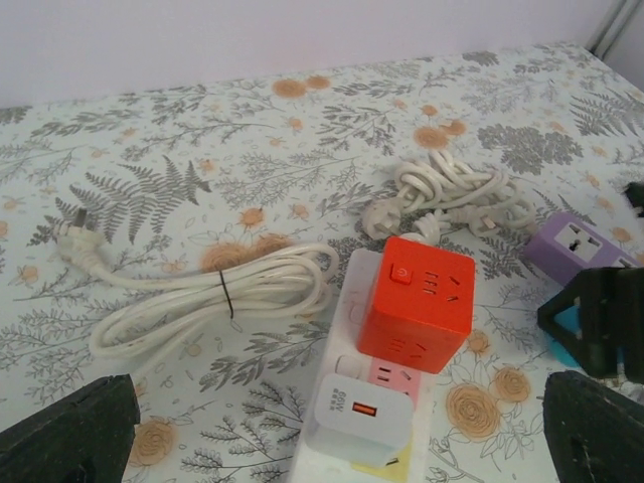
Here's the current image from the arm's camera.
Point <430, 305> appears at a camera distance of 0.26 metres.
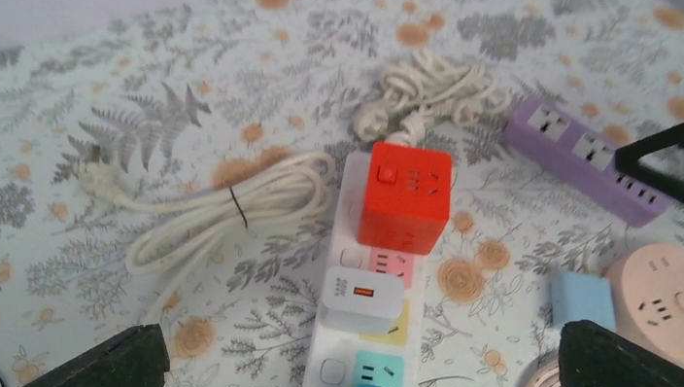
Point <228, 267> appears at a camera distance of 0.35 metres.
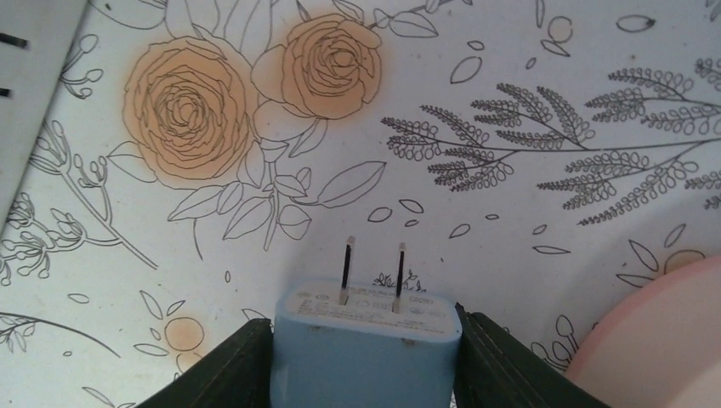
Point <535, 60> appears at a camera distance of 0.09 metres.
